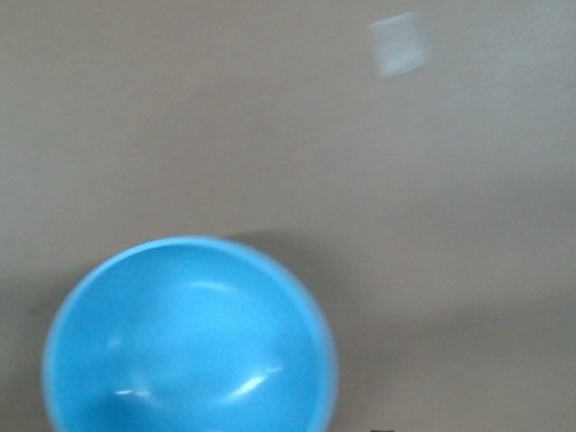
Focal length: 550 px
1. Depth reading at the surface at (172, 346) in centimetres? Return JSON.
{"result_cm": 29.5}
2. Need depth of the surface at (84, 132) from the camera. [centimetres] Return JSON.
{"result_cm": 29.6}
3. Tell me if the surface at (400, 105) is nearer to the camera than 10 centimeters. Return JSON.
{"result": false}
